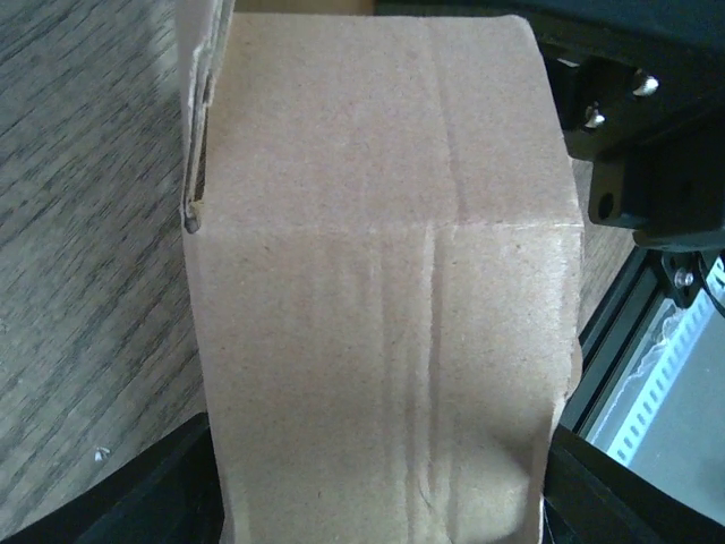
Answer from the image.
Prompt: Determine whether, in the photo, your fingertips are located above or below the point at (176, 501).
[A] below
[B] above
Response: [B]

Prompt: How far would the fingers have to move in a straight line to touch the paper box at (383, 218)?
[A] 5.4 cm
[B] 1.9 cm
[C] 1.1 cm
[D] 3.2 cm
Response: [A]

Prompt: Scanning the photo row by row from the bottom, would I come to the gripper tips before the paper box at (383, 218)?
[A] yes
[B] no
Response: [A]

